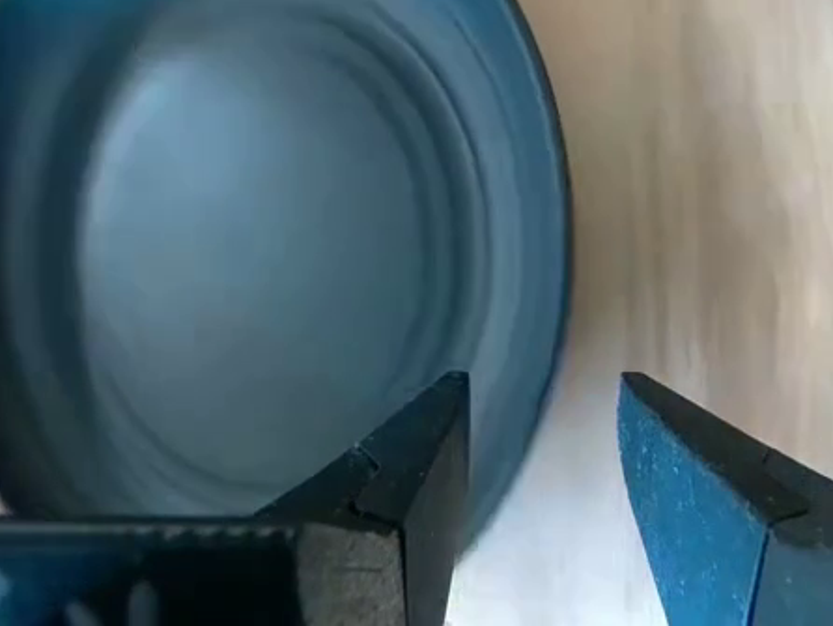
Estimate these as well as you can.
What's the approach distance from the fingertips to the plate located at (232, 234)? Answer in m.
0.071 m forward.
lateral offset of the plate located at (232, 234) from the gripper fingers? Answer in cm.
8.6 cm left to line up with the plate located at (232, 234).
